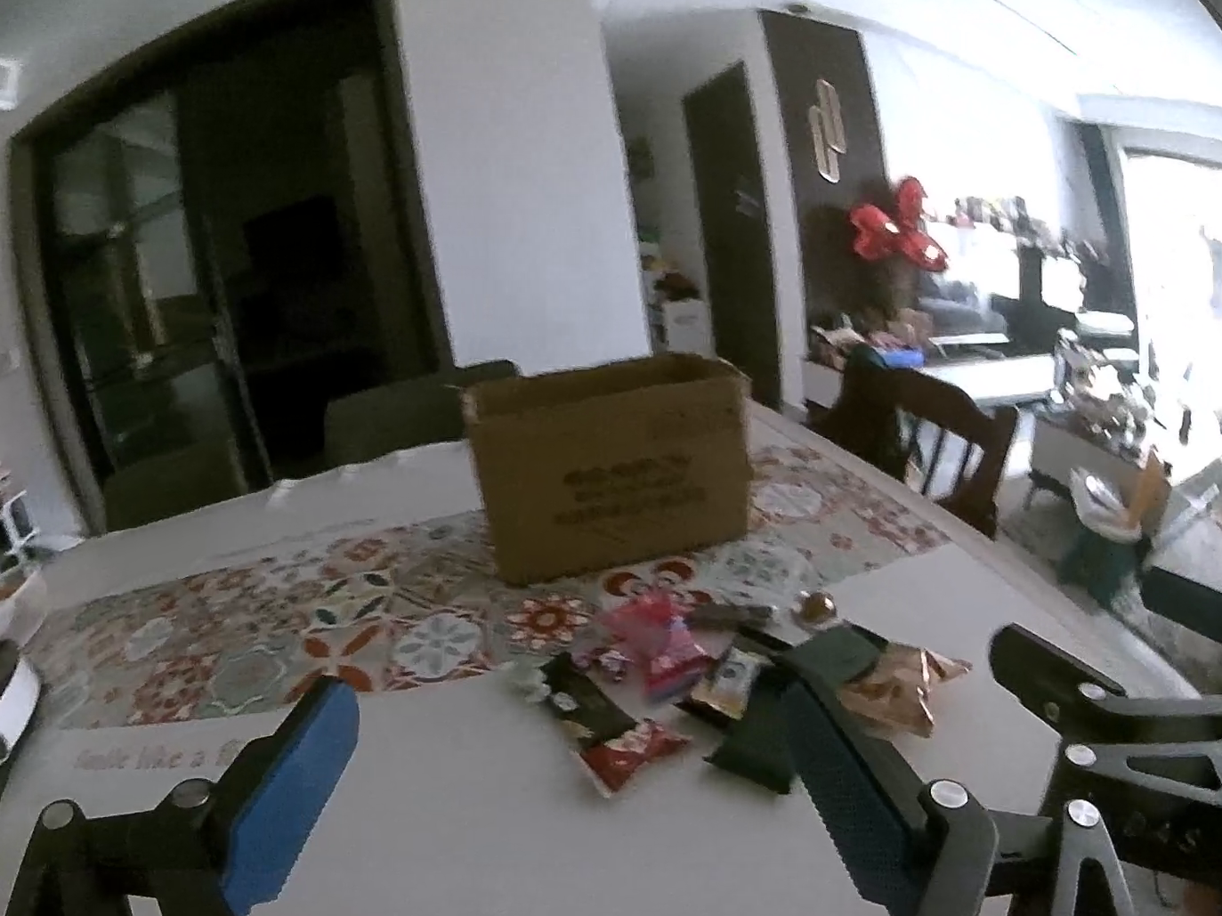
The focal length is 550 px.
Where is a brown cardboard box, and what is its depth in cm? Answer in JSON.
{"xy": [617, 464], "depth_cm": 43.0}
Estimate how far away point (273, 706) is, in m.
0.370
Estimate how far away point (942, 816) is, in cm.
6.1
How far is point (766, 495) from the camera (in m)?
0.557
